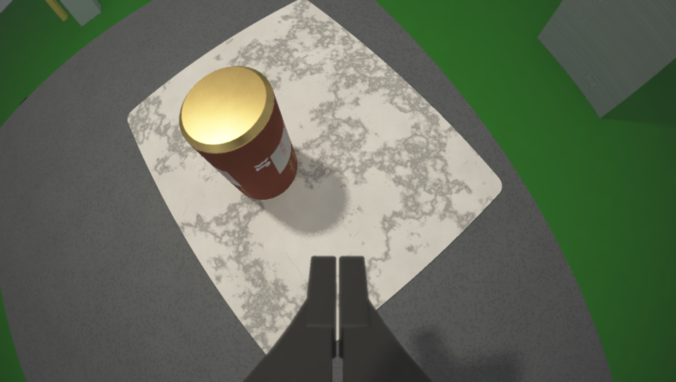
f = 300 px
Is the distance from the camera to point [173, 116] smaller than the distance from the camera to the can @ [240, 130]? no
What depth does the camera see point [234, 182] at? It's about 23.3 cm away.
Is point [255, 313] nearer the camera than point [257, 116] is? no
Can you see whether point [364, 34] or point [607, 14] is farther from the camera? Point [607, 14] is further.
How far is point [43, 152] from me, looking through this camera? It's about 31.0 cm away.
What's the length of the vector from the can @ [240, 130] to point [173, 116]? Somewhere around 20.3 cm.
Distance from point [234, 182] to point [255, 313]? About 12.1 cm.
